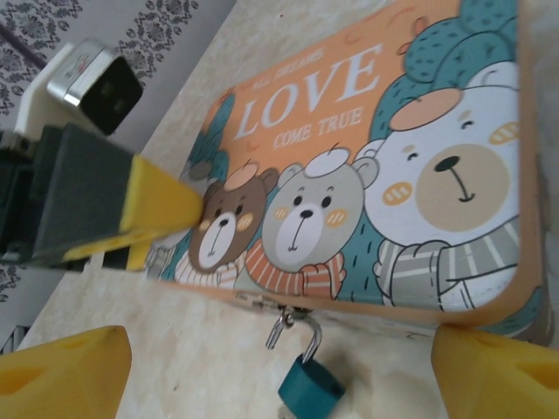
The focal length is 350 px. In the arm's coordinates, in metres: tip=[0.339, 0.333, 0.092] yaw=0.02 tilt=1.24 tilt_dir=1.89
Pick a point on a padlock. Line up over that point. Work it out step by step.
Padlock: pixel (311, 391)
Spot straight below the gripper: (407, 390)
Gap right in the image ≈ -0.032 m
Gap up in the image ≈ 0.001 m
Image right, in the arm's axes = (cos(yaw), sin(yaw)) = (cos(0.02), sin(0.02)) = (1.000, 0.020)
Image up, in the arm's axes = (-sin(yaw), cos(yaw)) = (-0.020, 1.000)
Move = gap right × image right + gap up × image up = -0.032 × (1.000, 0.020) + 0.001 × (-0.020, 1.000) = (-0.032, 0.000) m
Goal = tip + move = (0.339, 0.333) + (-0.032, 0.000) = (0.307, 0.333) m
Length of the move = √((-0.032)² + 0.000²) = 0.032 m
Lined up already (within 0.02 m)? 0.032 ≥ 0.02, so no
